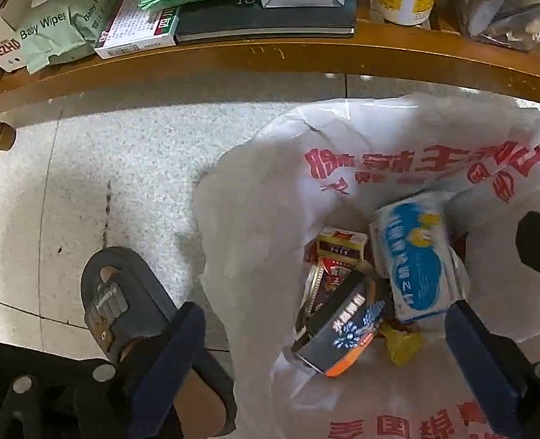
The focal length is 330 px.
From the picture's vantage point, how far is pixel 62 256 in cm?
44.3

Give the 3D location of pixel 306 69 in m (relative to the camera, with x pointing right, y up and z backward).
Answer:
(0.028, 0.130, -0.264)

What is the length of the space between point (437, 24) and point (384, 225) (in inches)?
7.51

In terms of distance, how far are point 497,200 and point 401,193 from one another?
0.285 feet

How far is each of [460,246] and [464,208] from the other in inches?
1.90

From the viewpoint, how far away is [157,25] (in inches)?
9.28

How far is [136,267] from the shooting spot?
15.15 inches

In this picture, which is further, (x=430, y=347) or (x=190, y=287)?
(x=190, y=287)

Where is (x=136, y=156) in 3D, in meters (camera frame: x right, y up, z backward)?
(-0.195, 0.088, -0.440)

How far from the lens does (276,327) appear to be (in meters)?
0.172

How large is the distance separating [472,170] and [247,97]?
0.307 m

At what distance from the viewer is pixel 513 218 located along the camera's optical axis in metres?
0.204

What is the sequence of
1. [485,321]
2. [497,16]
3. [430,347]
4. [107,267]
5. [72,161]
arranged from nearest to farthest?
1. [497,16]
2. [485,321]
3. [430,347]
4. [107,267]
5. [72,161]

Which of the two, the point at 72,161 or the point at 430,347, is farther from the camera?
the point at 72,161

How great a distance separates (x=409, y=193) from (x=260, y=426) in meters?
0.226

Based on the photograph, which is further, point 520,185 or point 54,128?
point 54,128

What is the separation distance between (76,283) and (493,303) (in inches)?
20.71

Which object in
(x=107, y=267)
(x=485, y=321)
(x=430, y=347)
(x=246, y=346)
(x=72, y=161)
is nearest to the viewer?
(x=246, y=346)

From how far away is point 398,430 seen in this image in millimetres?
177

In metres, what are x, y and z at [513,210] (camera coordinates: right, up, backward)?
(0.187, 0.006, -0.204)

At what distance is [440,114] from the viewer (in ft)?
0.515

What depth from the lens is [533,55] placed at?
0.643 feet

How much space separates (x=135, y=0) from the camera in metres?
0.247
